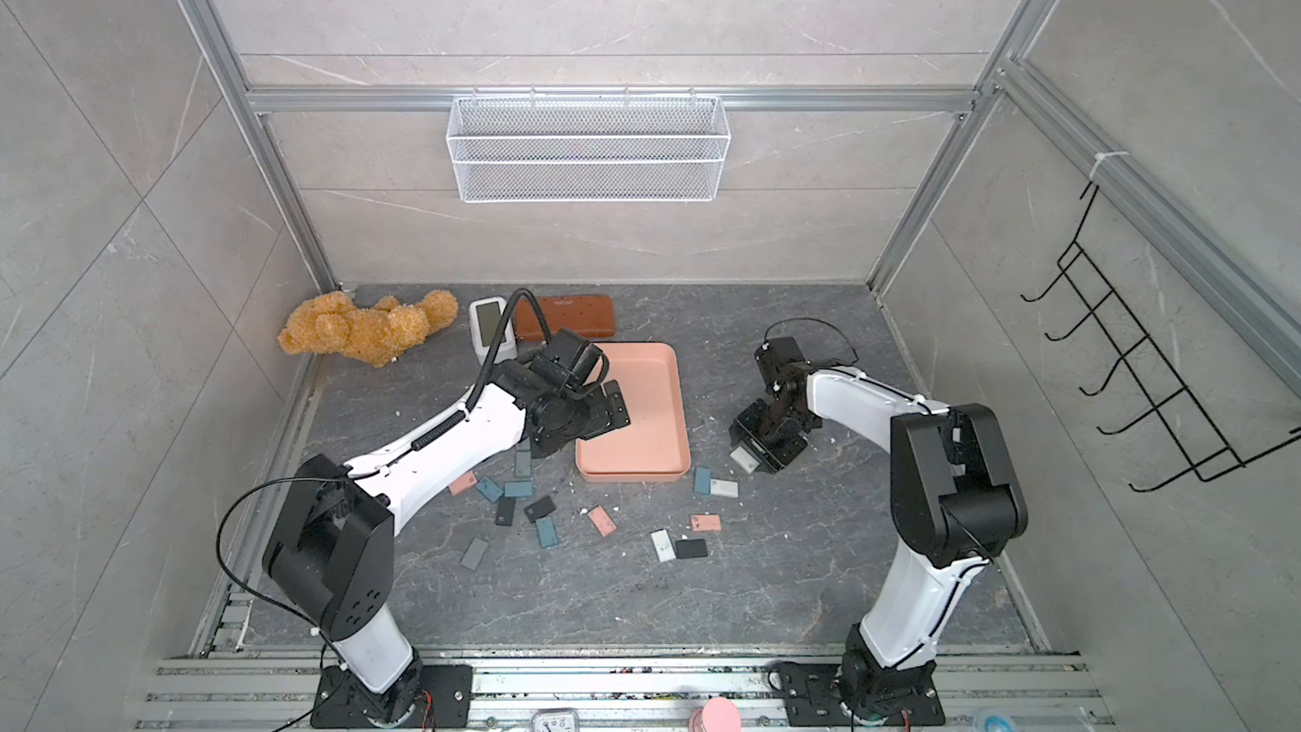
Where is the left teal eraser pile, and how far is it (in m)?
(486, 487), 0.933 m
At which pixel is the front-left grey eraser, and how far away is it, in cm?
(474, 552), 87.4 cm
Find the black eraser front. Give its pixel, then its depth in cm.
(684, 547), 88.7 cm
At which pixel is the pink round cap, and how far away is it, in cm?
(717, 721), 65.5 cm
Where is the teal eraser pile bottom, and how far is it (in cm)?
(547, 533), 88.9 cm
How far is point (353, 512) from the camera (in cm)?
49.0
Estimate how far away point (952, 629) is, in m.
0.813
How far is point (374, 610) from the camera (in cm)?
49.4
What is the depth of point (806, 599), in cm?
83.7
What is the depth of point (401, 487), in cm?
47.5
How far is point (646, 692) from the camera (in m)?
0.768
